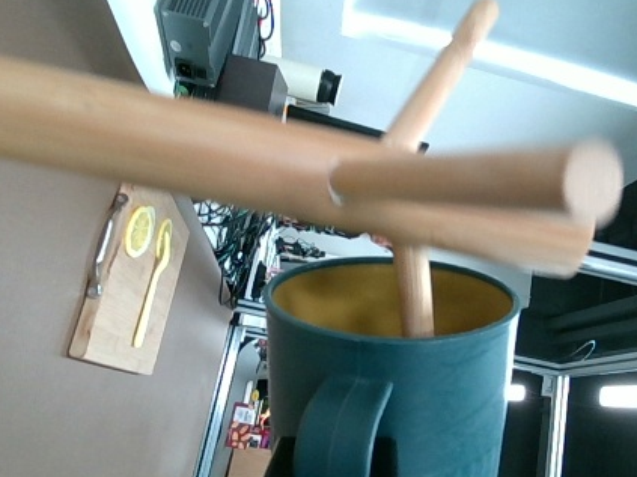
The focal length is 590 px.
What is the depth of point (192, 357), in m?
1.355
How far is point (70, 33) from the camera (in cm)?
46.5
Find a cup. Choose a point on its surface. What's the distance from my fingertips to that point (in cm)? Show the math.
Where the fingertips would meet: at (335, 471), depth ≈ 16.4 cm
Cup: at (353, 382), depth ≈ 14.9 cm
Forward = object depth − fingertip depth = 14.9 − 16.4 = -1.5 cm
Right of the fingertips ≈ 0.6 cm
Down from the fingertips ≈ -2.8 cm
Distance = √(forward² + right² + down²) = √((-1.5)² + 0.6² + (-2.8)²) = 3.2 cm
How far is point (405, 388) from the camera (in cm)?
15.0
